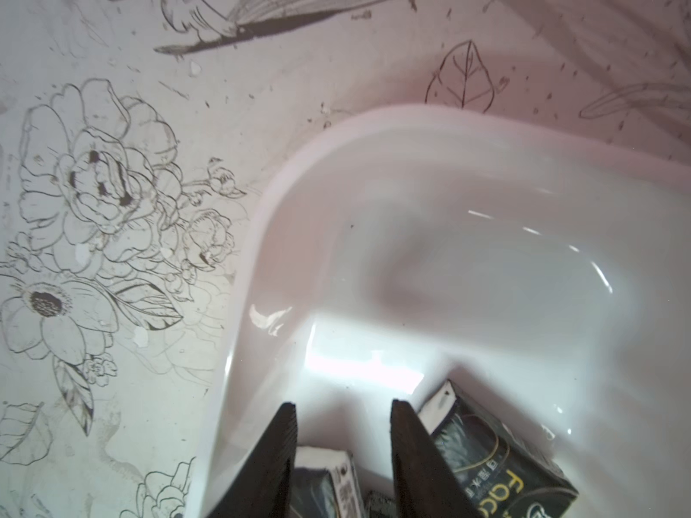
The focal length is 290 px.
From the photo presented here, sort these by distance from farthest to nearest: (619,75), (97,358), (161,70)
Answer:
(97,358)
(161,70)
(619,75)

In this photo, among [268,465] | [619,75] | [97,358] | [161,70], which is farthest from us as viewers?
[97,358]

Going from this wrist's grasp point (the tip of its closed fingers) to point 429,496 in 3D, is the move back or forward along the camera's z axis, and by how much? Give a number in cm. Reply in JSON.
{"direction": "back", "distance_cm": 3.5}

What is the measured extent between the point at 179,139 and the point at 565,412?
23.4 cm

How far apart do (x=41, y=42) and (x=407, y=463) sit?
258 mm

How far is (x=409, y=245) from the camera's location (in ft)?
0.466

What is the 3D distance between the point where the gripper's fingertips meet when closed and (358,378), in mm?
59

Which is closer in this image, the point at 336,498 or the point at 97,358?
the point at 336,498

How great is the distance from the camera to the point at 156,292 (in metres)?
0.168

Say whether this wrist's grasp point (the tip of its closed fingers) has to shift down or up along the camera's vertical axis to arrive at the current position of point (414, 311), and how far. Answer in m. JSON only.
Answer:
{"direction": "up", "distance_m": 0.025}

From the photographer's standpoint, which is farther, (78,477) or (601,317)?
(78,477)

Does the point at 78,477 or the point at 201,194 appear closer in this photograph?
the point at 201,194

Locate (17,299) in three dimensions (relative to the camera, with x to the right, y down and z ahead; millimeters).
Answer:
(-207, 24, 183)

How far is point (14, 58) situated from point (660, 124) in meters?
0.328

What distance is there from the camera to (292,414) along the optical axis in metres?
0.089

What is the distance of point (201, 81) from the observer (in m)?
0.148

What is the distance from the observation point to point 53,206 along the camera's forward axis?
0.558 ft

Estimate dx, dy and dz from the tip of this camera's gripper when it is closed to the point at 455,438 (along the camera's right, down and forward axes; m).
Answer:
(0.048, 0.024, 0.032)

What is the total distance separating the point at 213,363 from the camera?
0.552 ft

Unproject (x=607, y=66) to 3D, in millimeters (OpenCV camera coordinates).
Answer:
(111, -76, 122)

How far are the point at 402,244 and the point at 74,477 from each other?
0.844 ft

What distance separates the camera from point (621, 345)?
5.33 inches

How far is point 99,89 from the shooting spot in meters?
0.157

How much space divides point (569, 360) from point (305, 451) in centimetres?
14.0

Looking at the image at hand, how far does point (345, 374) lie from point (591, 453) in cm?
12.4

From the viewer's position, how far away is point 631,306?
133mm

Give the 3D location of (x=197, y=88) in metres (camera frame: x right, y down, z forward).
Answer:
(-0.077, -0.082, 0.149)
